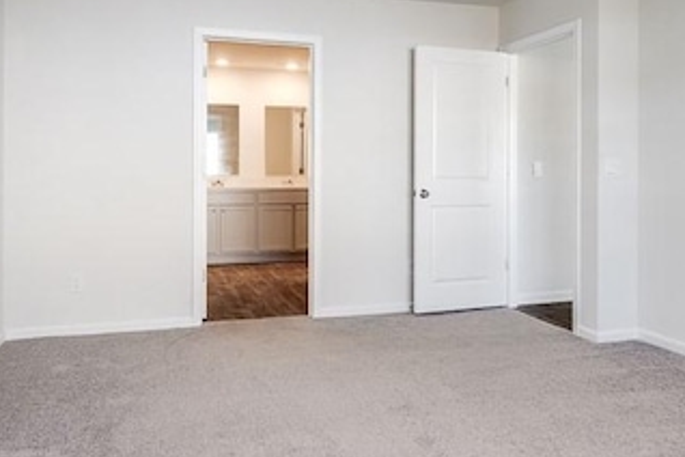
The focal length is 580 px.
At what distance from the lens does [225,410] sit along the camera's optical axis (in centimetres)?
272

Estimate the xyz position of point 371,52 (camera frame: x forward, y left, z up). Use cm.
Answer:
(445, -22, 137)

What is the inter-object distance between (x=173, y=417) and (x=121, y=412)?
0.81 feet

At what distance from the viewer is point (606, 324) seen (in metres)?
3.87

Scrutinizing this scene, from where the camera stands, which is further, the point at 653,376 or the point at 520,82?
the point at 520,82

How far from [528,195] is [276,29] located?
2.50 metres

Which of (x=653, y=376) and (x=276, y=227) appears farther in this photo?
(x=276, y=227)

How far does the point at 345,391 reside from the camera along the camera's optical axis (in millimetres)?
2974

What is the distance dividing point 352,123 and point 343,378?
6.73 ft

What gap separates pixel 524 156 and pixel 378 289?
1698mm

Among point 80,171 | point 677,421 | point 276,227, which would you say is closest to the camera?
point 677,421

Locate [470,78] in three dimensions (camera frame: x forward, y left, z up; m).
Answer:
(4.59, -1.01, 1.20)

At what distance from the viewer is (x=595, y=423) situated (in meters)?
2.62

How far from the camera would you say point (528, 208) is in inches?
196

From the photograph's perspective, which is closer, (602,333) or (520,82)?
(602,333)

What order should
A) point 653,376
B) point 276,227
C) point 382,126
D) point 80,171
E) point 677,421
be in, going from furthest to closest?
point 276,227, point 382,126, point 80,171, point 653,376, point 677,421

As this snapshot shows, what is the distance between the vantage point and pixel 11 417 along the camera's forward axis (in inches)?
102

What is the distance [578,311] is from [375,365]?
1.55 m

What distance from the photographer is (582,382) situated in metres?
3.13

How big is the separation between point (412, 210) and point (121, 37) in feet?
8.13

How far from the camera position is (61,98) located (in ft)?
12.4

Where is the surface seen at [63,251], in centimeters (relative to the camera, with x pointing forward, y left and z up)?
(384, 187, -14)

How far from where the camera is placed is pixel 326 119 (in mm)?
4351
